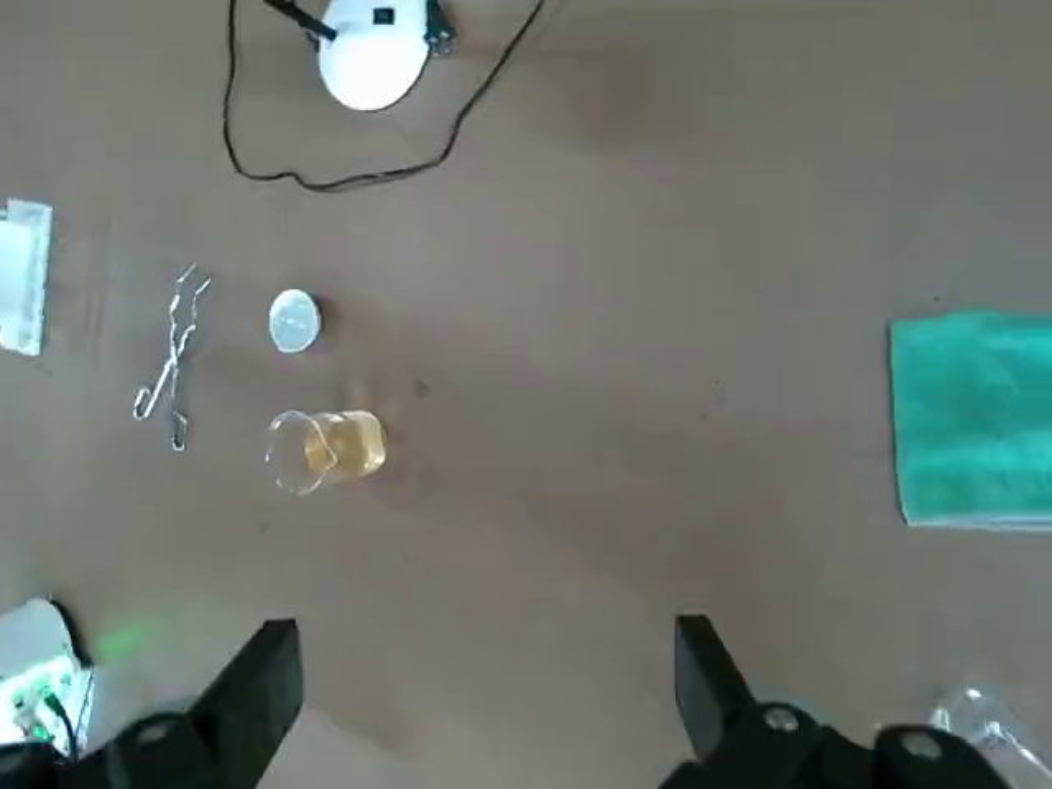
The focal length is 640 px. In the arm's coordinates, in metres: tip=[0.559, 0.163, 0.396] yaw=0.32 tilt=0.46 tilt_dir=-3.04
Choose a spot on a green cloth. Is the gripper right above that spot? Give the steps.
Green cloth: pixel (970, 370)
Going straight down, the gripper lands at: (735, 455)
Gap right in the picture ≈ 0.156 m
Gap up in the picture ≈ 0.065 m
Picture right, in the arm's axes = (cos(yaw), sin(yaw)) = (cos(0.32), sin(0.32)) = (0.949, 0.315)
Picture up, in the arm's axes = (-sin(yaw), cos(yaw)) = (-0.315, 0.949)
Move = gap right × picture right + gap up × picture up = 0.156 × (0.949, 0.315) + 0.065 × (-0.315, 0.949) = (0.128, 0.111) m
New position = tip + move = (0.559, 0.163) + (0.128, 0.111) = (0.687, 0.274) m
Distance to move = √(0.128² + 0.111²) = 0.169 m
Lined up (within 0.02 m)? 0.169 ≥ 0.02, so no
